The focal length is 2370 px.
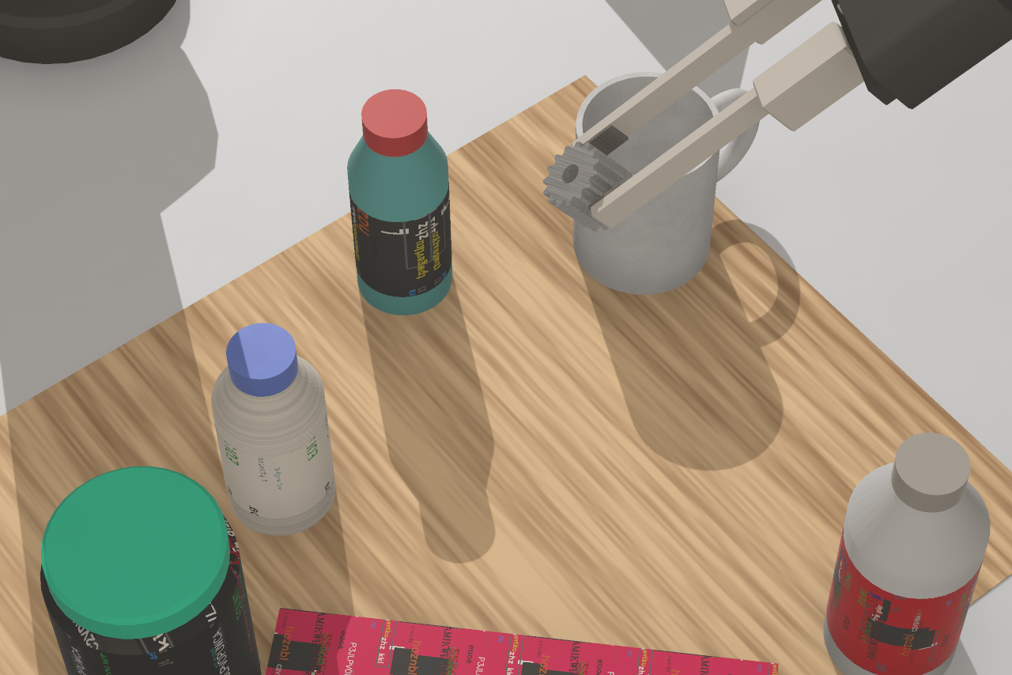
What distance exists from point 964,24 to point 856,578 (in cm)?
26.9

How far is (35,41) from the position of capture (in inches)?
49.36

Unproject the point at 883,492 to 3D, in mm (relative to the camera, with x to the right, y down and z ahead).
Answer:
(154, 63, 968)

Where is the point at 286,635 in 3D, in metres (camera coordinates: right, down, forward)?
(-0.096, 0.131, 1.043)

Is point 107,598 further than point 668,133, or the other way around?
point 668,133

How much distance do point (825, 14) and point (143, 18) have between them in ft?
1.207

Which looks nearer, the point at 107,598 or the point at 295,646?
the point at 107,598

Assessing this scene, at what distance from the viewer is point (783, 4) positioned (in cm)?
89.9

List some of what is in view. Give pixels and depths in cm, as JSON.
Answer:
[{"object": "gear", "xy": [582, 181], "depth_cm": 91.9}]

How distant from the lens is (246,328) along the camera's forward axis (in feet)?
3.375

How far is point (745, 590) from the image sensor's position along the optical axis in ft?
3.533

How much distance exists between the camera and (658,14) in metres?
1.292

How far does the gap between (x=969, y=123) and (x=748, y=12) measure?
0.376 meters

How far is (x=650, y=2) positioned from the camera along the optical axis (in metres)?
1.297

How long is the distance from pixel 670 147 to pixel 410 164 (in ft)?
0.510

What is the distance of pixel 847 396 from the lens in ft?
3.741

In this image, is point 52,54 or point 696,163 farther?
point 52,54

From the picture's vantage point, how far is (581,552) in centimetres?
108.9
